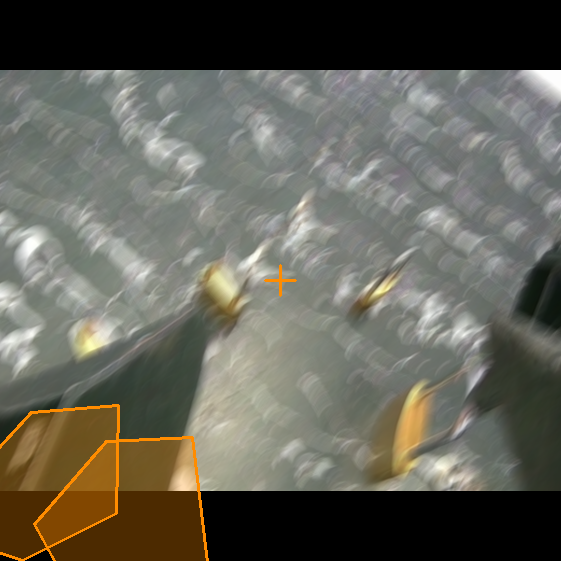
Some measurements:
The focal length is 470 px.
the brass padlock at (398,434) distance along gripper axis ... 1.9 cm.
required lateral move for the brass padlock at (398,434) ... Right.
